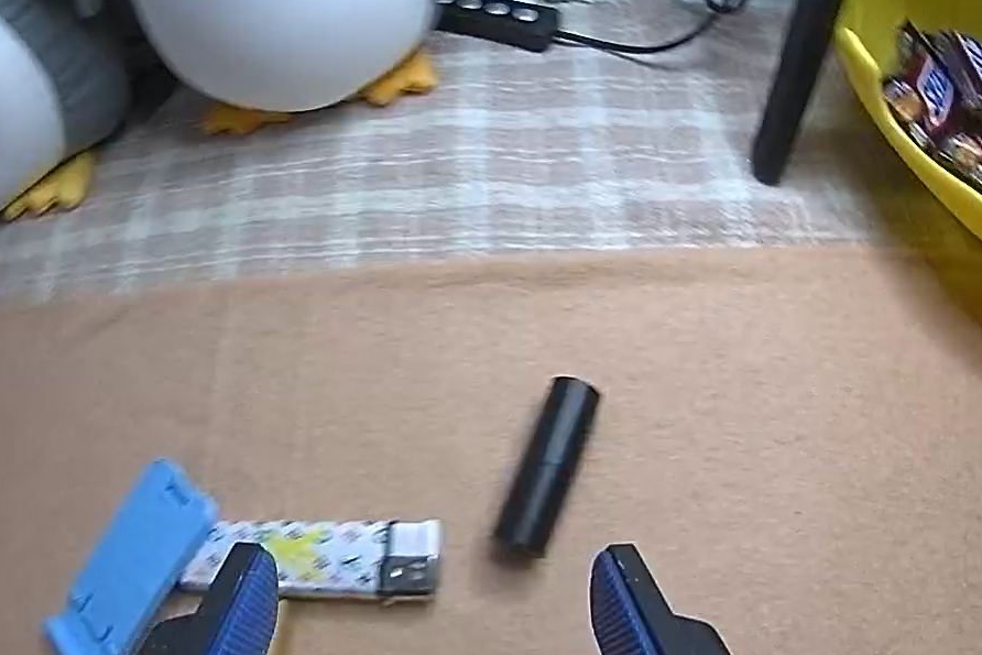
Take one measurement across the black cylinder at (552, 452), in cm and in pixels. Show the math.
True size ≈ 5.3 cm
Edges: (514, 554), (579, 381)
Apparent size = √((579 - 514)² + (554 - 381)²) = 185 px
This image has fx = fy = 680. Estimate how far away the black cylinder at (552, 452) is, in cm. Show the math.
Depth = focal length · true size / apparent size = 680 · 5.3 / 185 = 19.5 cm
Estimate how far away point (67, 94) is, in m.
0.26
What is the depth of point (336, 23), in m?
0.23
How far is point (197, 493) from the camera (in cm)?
20.4
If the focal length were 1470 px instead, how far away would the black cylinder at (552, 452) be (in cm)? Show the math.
Depth = focal length · true size / apparent size = 1470 · 5.3 / 185 = 42.1 cm
